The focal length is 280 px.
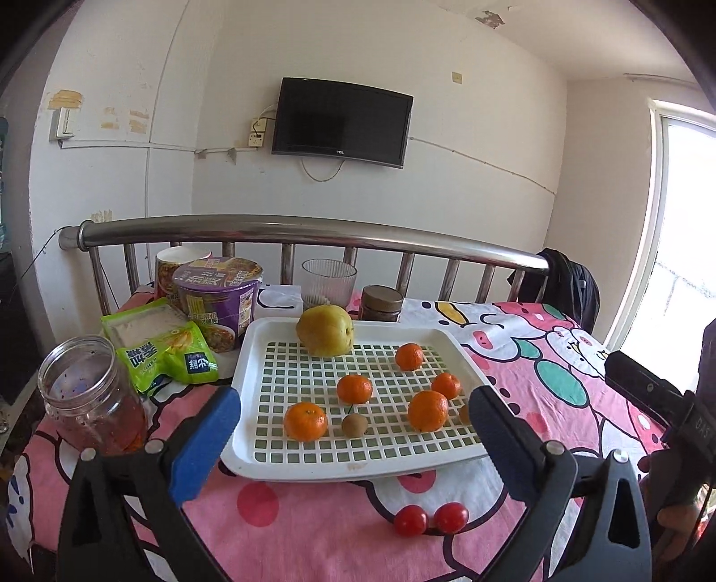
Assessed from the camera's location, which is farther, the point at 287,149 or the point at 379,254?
the point at 379,254

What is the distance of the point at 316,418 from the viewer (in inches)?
9.35

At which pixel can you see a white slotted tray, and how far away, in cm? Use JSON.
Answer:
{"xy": [251, 358], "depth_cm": 31.5}

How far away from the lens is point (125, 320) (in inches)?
10.84

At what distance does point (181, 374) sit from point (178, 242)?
397 mm

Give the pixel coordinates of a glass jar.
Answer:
[90,394]

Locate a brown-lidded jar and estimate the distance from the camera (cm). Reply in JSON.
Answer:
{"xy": [381, 303], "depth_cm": 43.6}

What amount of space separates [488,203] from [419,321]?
159.0cm

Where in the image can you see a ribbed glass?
(329, 282)

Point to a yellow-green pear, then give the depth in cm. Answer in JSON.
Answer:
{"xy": [326, 330], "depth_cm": 33.8}

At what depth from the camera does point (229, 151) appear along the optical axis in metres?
1.28

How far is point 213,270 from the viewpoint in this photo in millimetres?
352

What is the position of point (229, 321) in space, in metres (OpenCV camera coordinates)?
(-0.164, 0.017, 0.337)

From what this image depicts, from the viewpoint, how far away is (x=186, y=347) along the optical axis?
0.893ft

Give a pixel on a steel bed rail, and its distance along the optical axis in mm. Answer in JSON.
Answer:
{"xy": [313, 231], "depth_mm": 569}

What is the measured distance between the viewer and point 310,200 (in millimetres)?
1508

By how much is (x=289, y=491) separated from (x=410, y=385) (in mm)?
206

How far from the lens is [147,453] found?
5.6cm

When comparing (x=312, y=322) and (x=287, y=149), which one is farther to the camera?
(x=287, y=149)

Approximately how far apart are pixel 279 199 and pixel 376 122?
718mm

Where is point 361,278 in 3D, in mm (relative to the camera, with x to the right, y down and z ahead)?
(48, -195, 1756)

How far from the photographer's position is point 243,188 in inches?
55.42

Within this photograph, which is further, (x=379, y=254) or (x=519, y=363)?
(x=379, y=254)
